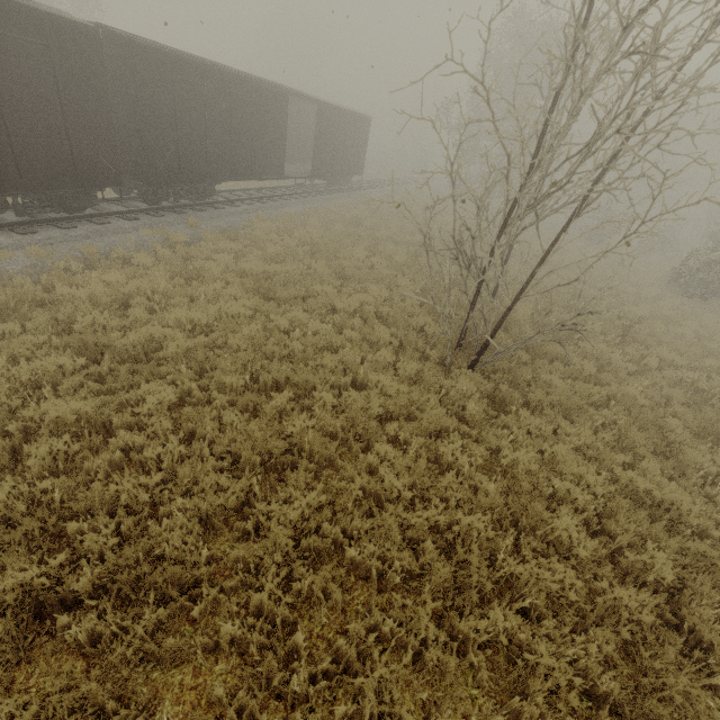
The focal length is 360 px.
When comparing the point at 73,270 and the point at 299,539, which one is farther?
the point at 73,270

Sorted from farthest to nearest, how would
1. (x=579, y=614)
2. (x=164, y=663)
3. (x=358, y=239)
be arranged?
(x=358, y=239) → (x=579, y=614) → (x=164, y=663)

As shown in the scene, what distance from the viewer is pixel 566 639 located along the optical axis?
388 centimetres

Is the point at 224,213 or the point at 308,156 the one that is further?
the point at 308,156

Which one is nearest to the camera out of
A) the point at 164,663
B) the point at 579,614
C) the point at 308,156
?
the point at 164,663

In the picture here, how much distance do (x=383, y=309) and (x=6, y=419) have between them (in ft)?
25.5

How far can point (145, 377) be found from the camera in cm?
629

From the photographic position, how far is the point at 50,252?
8953 mm

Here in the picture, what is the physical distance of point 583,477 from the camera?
579 centimetres

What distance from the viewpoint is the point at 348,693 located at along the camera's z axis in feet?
11.3

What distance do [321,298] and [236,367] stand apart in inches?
159

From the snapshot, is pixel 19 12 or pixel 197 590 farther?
pixel 19 12

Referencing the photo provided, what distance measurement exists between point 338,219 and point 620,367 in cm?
1360

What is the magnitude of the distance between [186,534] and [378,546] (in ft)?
7.70

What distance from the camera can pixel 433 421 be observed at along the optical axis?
621 centimetres

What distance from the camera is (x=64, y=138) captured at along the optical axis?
9227 millimetres

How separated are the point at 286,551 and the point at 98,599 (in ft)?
6.29

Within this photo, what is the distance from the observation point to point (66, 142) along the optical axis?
930cm

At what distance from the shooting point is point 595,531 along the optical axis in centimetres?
557

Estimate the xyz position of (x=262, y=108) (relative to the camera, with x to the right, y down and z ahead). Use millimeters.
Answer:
(-4099, -10591, 15164)

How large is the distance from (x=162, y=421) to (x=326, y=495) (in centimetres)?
260
